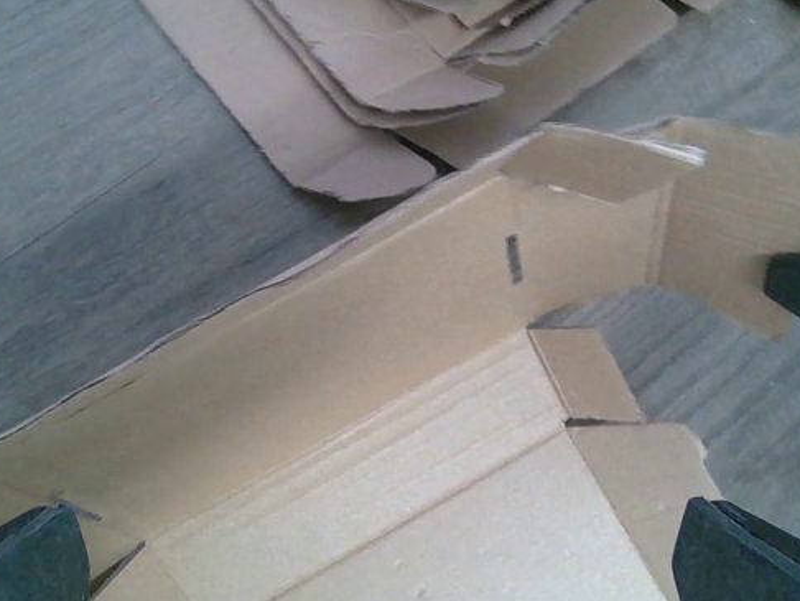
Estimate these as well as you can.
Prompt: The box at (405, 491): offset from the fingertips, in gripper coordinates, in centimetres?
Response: 1.2 centimeters right, 12.2 centimeters down, 15.2 centimeters forward.

